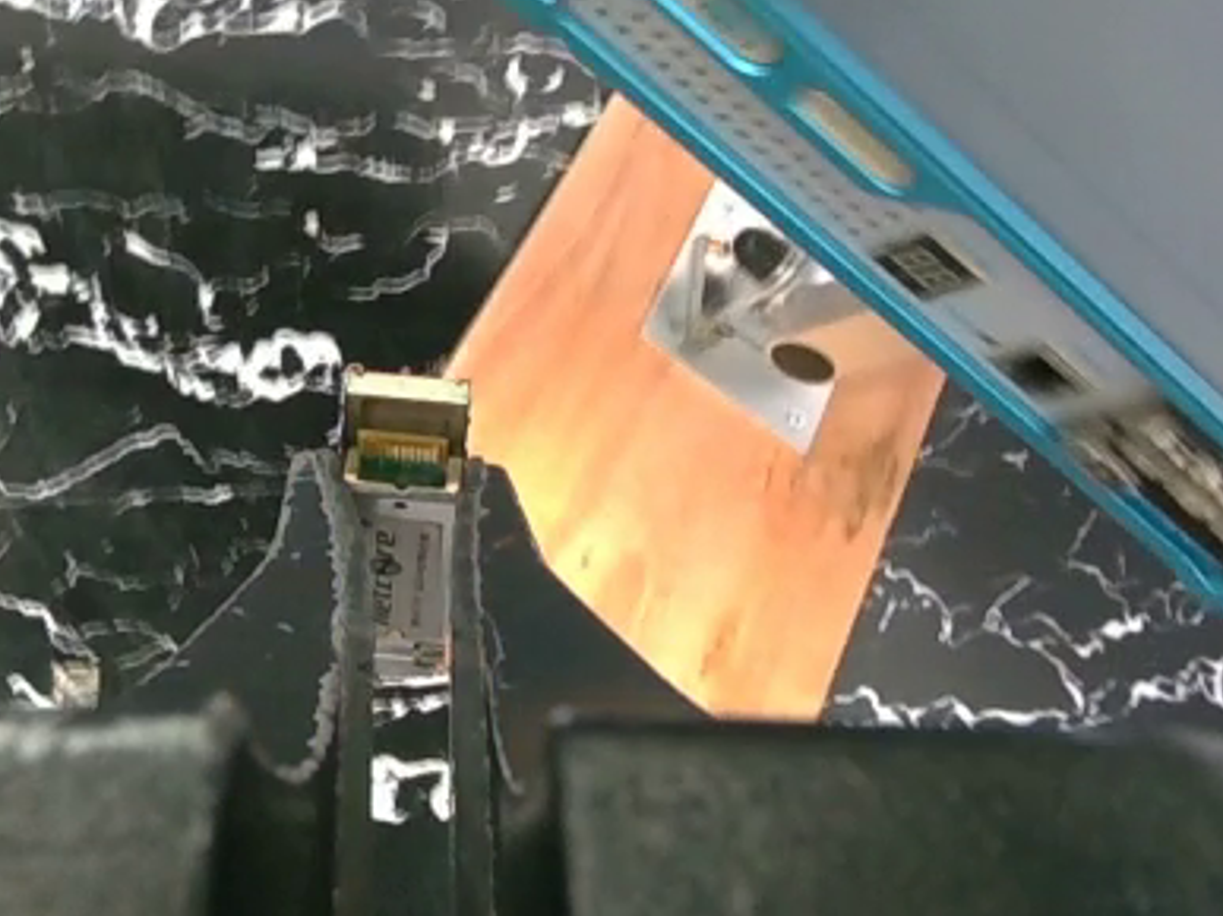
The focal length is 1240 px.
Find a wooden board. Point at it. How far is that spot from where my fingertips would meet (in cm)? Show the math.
Where the fingertips would meet: at (414, 491), depth ≈ 14.9 cm
Wooden board: at (722, 551), depth ≈ 54.7 cm
Forward = object depth − fingertip depth = 54.7 − 14.9 = 39.8 cm
Right of the fingertips ≈ 13.1 cm
Down from the fingertips ≈ 7.9 cm
Distance = √(forward² + right² + down²) = √(39.8² + 13.1² + 7.9²) = 42.6 cm
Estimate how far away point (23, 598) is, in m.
0.445
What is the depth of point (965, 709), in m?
0.589
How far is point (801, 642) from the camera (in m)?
0.550
